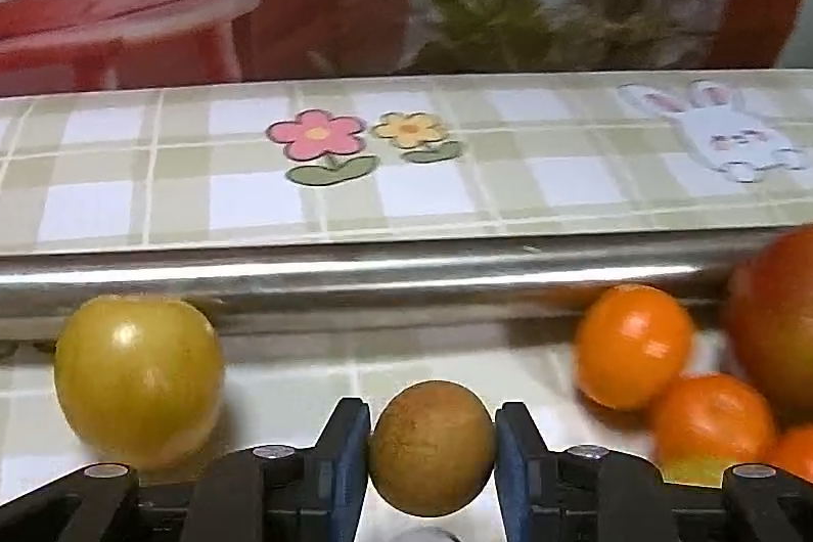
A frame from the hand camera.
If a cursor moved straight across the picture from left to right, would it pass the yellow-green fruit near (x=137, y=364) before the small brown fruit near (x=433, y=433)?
Yes
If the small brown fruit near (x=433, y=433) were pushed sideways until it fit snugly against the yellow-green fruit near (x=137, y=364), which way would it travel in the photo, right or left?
Left
